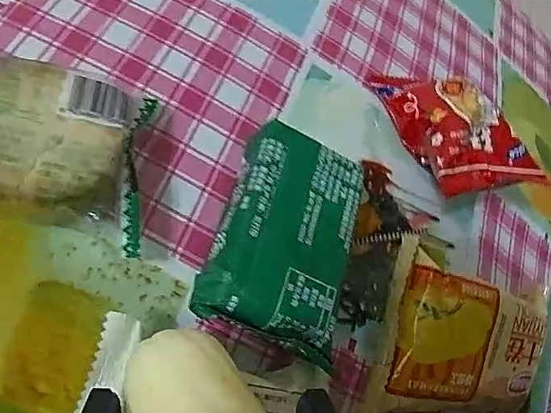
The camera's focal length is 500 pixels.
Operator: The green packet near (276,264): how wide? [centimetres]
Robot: 4.3 centimetres
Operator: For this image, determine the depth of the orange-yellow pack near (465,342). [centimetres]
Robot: 16.4 centimetres
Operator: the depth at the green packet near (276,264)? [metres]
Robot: 0.151 metres
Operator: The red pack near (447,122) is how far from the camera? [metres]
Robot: 0.186 metres
